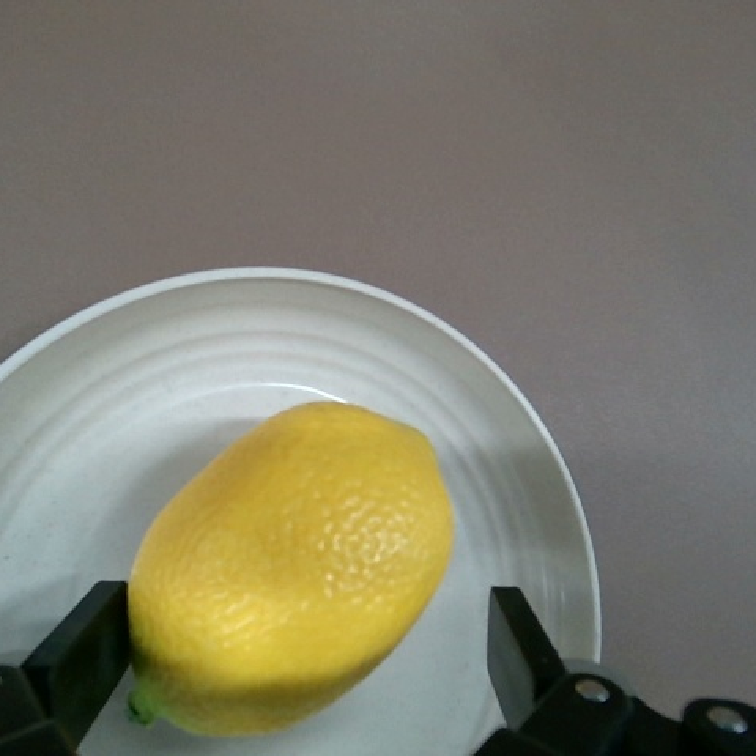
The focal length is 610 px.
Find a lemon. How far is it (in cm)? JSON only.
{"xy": [296, 567], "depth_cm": 12.0}
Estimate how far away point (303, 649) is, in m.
0.119
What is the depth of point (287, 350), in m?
0.180
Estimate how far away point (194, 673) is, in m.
0.118
